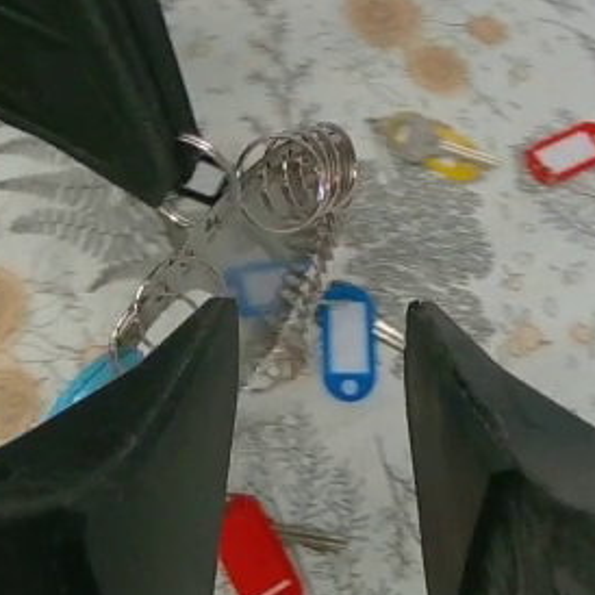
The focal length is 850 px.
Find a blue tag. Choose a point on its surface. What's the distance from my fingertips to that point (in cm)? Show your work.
Where the fingertips would meet: pixel (320, 322), depth ≈ 14.9 cm
Blue tag: pixel (348, 309), depth ≈ 35.5 cm
Ahead = object depth - fingertip depth = 35.5 - 14.9 = 20.6 cm
Right of the fingertips ≈ 1.1 cm
Down from the fingertips ≈ 2.0 cm
Straight-line distance = √(ahead² + right² + down²) = √(20.6² + 1.1² + 2.0²) = 20.7 cm
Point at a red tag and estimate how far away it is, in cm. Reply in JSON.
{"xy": [585, 146], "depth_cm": 40.4}
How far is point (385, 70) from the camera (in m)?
0.417
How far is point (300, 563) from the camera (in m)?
0.311
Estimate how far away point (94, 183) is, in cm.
37.2
